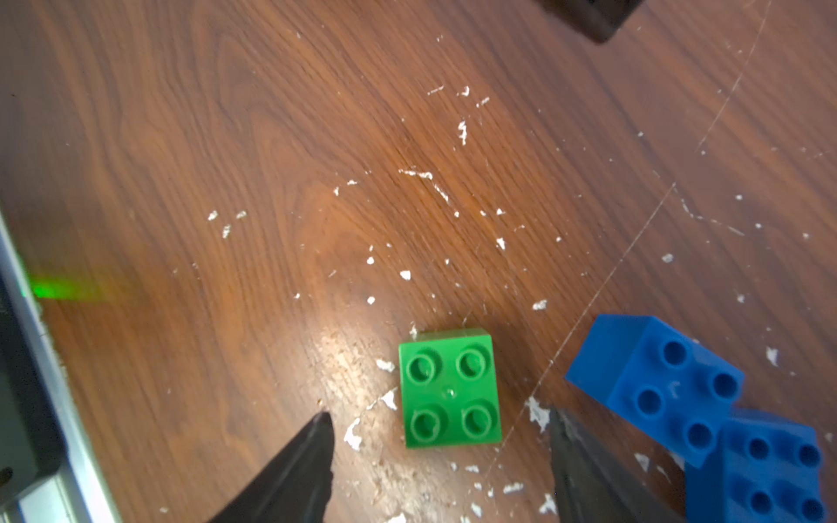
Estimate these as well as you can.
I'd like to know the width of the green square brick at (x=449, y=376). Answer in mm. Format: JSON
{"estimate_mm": 33}

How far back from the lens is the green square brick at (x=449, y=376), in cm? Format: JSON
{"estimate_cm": 10.0}

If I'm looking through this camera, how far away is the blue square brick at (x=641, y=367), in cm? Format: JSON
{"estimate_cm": 9.6}

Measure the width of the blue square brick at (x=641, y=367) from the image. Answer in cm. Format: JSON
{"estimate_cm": 3.1}

